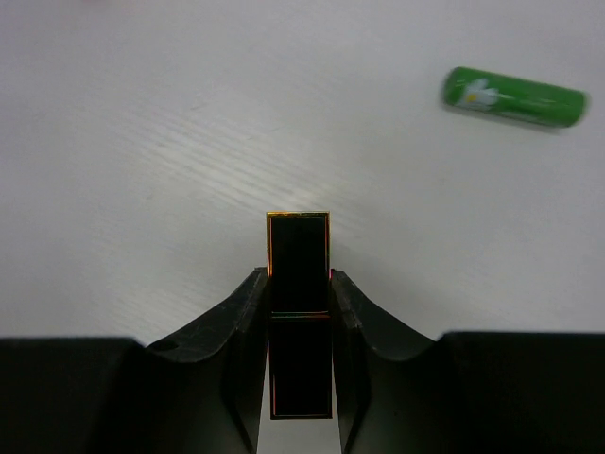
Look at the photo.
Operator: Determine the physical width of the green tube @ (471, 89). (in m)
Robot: 0.019 m
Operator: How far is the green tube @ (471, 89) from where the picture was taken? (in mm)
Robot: 185 mm
